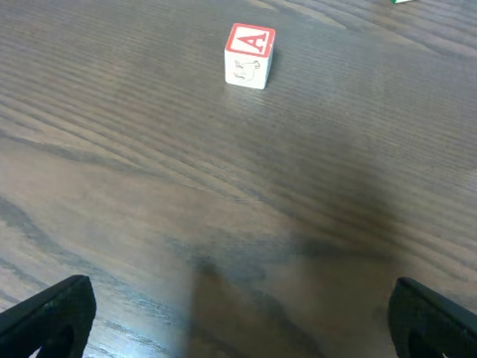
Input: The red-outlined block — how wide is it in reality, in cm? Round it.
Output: ~3 cm
